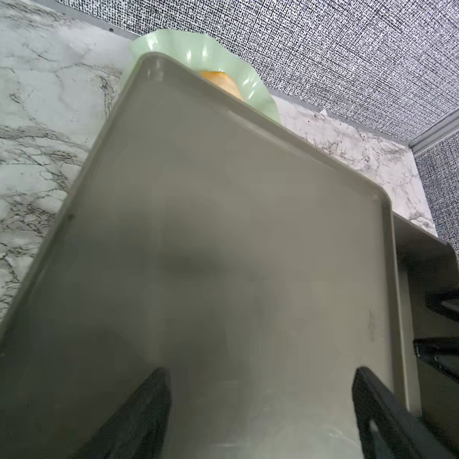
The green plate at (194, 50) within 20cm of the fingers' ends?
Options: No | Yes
No
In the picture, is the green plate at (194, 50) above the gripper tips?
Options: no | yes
yes
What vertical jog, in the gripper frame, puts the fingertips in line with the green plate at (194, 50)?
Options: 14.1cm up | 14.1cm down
14.1cm up
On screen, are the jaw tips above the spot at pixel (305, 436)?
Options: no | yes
yes
